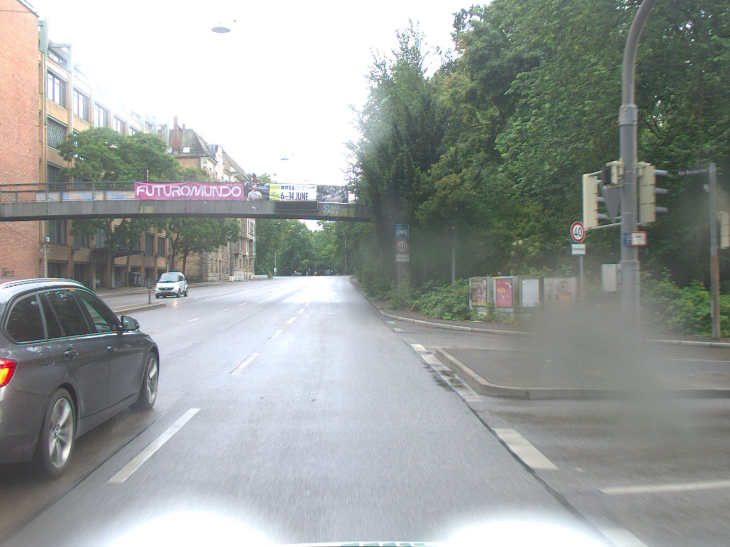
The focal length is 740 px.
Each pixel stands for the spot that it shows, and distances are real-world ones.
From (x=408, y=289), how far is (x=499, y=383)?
20321 millimetres

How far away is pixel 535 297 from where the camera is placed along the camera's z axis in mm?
23258

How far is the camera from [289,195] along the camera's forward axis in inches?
1664

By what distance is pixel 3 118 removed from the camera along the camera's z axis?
4657 centimetres

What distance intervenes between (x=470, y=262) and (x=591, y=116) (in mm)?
7280

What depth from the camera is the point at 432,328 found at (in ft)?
73.6

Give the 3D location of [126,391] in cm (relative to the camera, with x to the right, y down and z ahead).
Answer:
(-231, 109, 711)

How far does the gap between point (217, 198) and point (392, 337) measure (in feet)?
83.7

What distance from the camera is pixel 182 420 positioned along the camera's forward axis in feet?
25.4

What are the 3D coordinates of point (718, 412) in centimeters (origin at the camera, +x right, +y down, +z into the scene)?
(429, 161, 897)

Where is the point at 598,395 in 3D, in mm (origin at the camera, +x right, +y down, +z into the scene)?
(3054, 1522, 9648)

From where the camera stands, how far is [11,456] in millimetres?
4687

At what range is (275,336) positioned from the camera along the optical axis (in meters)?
18.3

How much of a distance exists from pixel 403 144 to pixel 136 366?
26593mm

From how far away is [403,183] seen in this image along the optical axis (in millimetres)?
30793

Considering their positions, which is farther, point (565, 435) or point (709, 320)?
point (709, 320)

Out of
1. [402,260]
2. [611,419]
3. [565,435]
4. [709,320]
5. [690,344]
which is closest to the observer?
[565,435]

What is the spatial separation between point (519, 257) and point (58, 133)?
2105 inches

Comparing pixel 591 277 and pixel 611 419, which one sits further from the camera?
pixel 591 277

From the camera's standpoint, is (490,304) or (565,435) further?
(490,304)

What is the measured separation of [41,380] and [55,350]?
0.45 metres

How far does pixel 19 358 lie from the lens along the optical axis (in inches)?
192

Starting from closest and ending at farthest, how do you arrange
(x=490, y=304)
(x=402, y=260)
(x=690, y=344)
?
(x=690, y=344) → (x=490, y=304) → (x=402, y=260)
